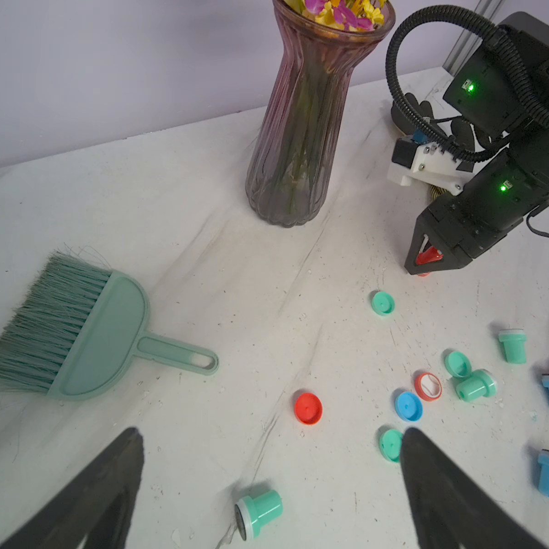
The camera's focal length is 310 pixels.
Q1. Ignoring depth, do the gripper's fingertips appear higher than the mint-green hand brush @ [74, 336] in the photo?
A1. No.

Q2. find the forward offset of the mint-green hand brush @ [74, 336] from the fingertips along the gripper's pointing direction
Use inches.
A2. 6.6 in more.

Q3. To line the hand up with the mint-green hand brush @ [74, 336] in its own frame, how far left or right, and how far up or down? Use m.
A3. It's 0.188 m left and 0.092 m down.

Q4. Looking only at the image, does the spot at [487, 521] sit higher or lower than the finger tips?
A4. The spot at [487, 521] is lower in the image.

